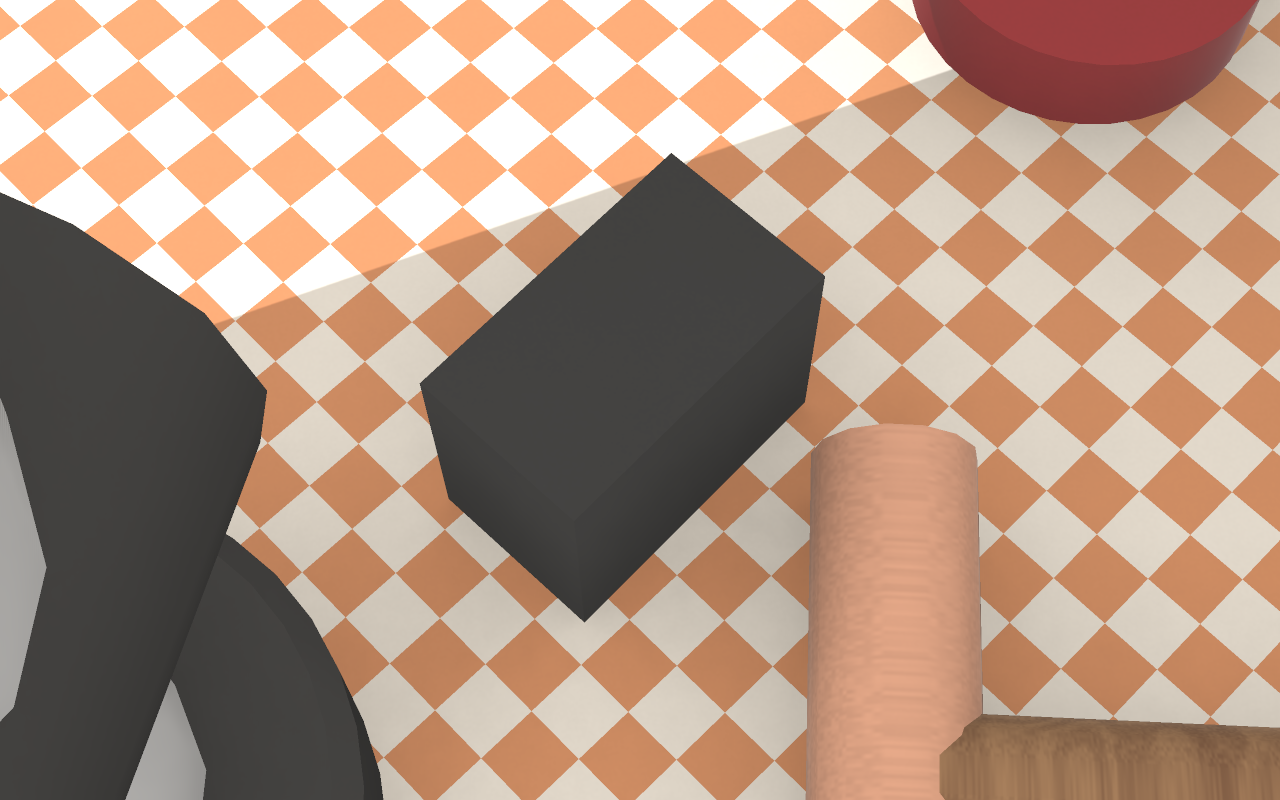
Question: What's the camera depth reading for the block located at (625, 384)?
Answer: Approx. 0.296 m.

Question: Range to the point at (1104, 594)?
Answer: Approx. 0.330 m.

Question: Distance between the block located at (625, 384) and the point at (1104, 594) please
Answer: Approx. 0.092 m.

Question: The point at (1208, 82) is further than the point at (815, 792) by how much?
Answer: Approx. 0.072 m.

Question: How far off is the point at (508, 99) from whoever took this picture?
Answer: Approx. 0.371 m.

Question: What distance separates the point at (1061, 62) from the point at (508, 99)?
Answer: Approx. 0.100 m.

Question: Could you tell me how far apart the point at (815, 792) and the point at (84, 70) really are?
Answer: Approx. 0.192 m.

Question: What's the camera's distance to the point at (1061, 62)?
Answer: Approx. 0.352 m.

